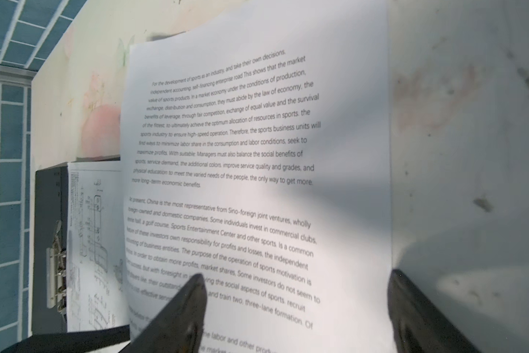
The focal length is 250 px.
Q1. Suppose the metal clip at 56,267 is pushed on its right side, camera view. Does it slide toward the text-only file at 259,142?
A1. No

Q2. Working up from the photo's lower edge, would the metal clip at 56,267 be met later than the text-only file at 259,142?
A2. No

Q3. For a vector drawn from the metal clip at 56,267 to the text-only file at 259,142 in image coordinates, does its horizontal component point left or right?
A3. Right

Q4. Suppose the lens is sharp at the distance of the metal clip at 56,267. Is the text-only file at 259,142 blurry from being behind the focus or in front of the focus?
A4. In front of the focus

